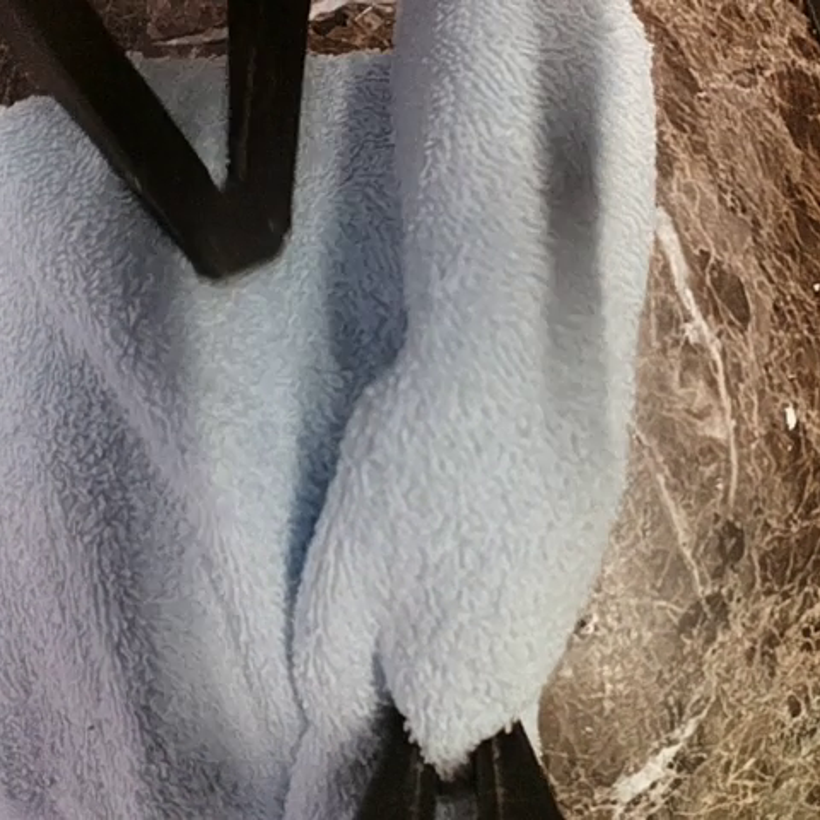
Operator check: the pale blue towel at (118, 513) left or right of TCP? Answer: Left.
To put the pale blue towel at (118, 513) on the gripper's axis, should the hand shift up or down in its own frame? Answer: Move the gripper up.
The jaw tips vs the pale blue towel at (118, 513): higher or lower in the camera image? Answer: In the camera image, the jaw tips appear lower than the pale blue towel at (118, 513).
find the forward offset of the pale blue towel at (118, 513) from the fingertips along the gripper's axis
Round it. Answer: 1 centimetre.
